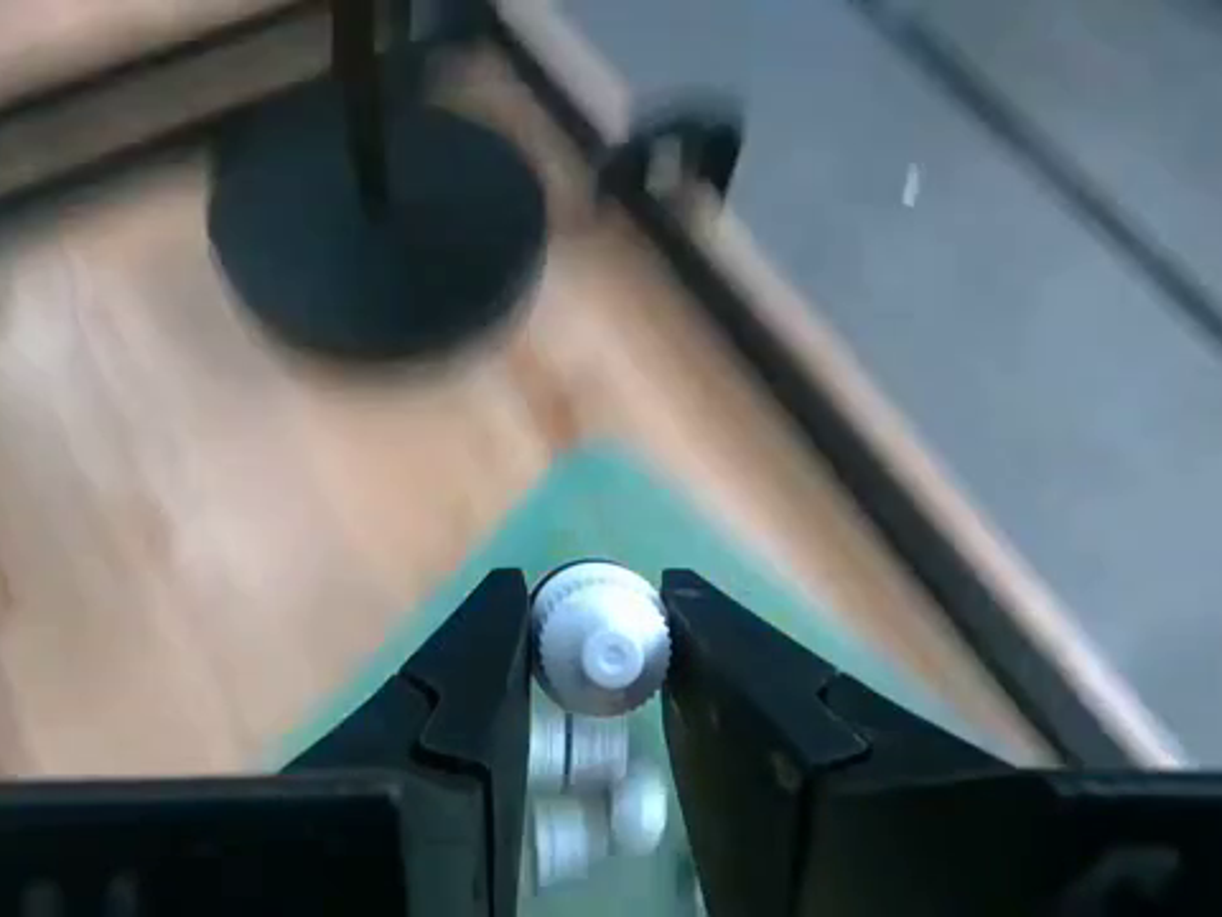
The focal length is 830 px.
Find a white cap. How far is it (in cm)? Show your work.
Position in the image: (599, 612)
Endpoints: (600, 561), (600, 714)
Span in pixels = 714 - 561 = 153 px
True span ≈ 1.7 cm
Depth = focal length · true span / span in pixels = 830 · 1.7 / 153 = 9.2 cm
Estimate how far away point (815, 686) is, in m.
0.07
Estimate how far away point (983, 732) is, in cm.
31.3
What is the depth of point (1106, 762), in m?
0.30
